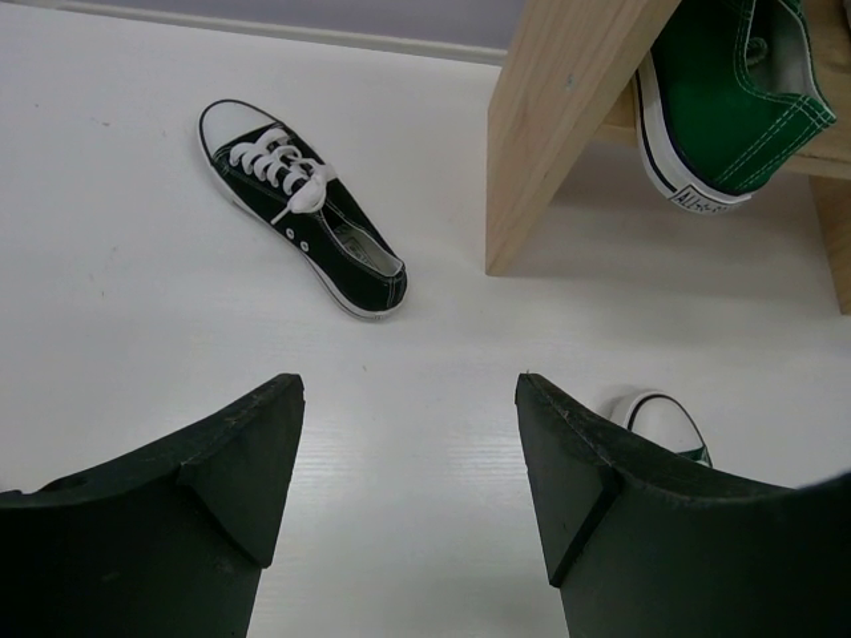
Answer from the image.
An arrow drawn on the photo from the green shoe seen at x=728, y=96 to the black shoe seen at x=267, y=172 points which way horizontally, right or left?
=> left
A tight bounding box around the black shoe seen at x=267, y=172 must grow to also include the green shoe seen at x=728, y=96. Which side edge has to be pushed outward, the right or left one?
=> right
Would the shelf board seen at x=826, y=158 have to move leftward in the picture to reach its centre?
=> yes
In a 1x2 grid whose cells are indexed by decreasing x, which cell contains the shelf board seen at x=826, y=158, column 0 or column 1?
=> column 0
